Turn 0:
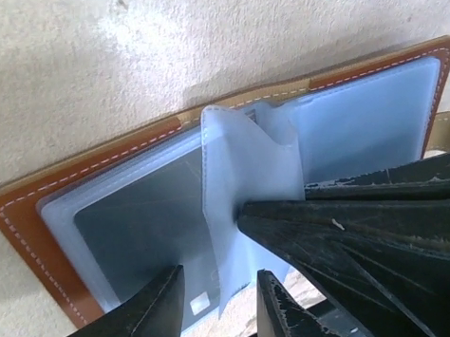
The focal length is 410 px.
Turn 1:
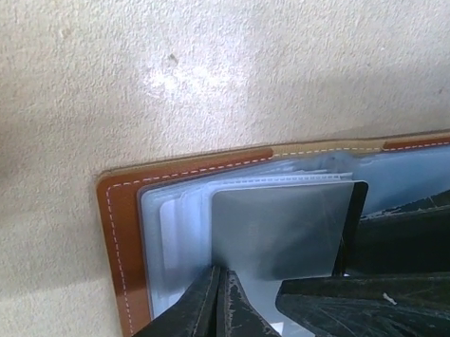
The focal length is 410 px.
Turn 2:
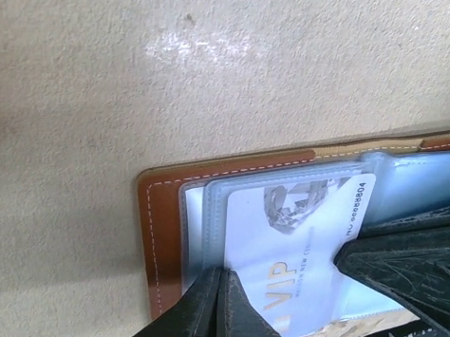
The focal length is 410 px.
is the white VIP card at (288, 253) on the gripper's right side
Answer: yes
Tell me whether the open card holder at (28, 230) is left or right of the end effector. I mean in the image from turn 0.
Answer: left
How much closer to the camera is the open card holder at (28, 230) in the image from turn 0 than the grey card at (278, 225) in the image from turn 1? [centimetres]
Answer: 3.4 cm
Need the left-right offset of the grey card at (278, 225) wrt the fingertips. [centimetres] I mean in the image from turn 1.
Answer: 2.2 cm to the right
